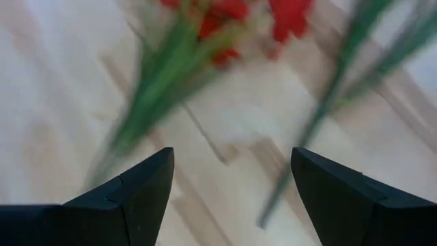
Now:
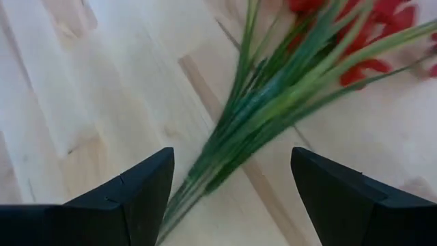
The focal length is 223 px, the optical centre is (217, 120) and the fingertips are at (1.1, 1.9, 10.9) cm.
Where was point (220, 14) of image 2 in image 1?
[128, 13]
